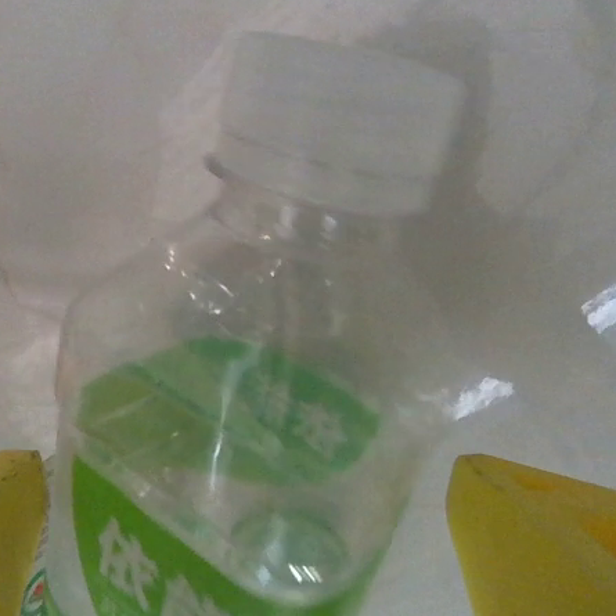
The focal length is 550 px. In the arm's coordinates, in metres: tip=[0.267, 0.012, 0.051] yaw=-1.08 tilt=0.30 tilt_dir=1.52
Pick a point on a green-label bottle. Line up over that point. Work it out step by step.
Green-label bottle: at (242, 410)
Going straight down, the gripper lands at: (267, 428)
Gap right in the image ≈ -0.005 m
Gap up in the image ≈ 0.003 m
Image right, in the arm's axes = (cos(yaw), sin(yaw)) = (cos(-1.08), sin(-1.08)) = (0.471, -0.882)
Image up, in the arm's axes = (-sin(yaw), cos(yaw)) = (0.882, 0.471)
Move = gap right × image right + gap up × image up = -0.005 × (0.471, -0.882) + 0.003 × (0.882, 0.471) = (0.000, 0.006) m
Goal = tip + move = (0.267, 0.012) + (0.000, 0.006) = (0.267, 0.018) m
Distance to move = √(0.000² + 0.006²) = 0.006 m
Lined up before the move (within 0.02 m)? 0.006 < 0.02, so yes
